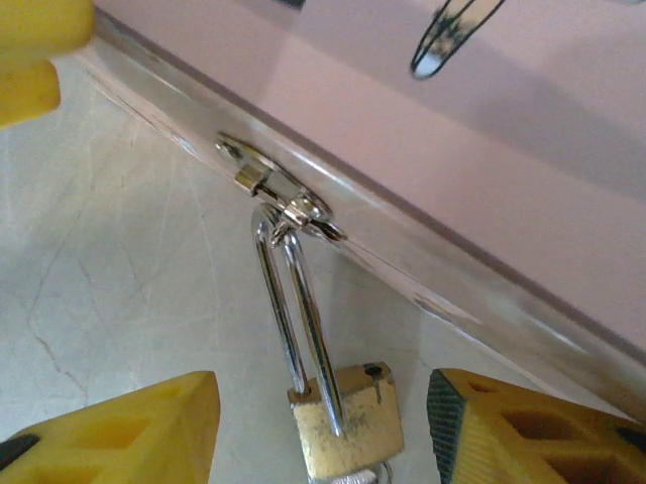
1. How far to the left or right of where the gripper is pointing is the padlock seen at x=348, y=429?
0.7 cm to the right
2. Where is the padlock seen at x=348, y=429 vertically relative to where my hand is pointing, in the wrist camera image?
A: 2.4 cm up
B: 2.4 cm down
B
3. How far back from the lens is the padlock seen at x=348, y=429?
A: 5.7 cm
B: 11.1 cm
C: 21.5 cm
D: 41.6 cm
B
